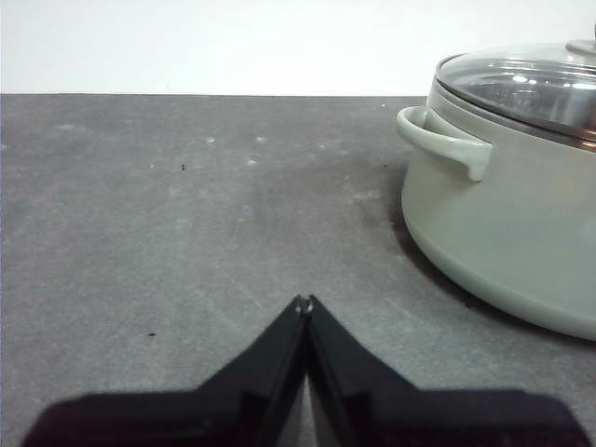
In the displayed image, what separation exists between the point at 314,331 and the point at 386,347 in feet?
0.604

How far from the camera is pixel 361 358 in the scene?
0.298ft

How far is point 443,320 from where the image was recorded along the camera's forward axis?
11.67 inches

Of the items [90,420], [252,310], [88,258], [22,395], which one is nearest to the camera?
[90,420]

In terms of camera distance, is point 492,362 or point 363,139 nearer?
point 492,362

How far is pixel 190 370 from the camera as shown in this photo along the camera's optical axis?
0.250m

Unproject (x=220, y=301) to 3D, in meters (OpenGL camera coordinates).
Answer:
(-0.060, -0.055, -0.299)

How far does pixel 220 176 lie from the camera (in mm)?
462

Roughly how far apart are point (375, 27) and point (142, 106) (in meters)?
0.394

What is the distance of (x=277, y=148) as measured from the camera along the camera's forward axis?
53.8 centimetres

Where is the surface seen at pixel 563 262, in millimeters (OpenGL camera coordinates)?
(147, -22, -242)

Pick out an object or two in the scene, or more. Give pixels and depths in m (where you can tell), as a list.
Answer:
- pot (503, 242): 0.259 m
- lid (531, 84)

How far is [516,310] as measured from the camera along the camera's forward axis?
0.904 feet

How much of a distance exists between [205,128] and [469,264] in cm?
41.5

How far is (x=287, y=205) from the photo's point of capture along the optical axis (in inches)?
16.45

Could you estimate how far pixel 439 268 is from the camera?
31.7 cm

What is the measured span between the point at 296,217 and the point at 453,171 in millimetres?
166

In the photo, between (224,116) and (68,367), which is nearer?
(68,367)
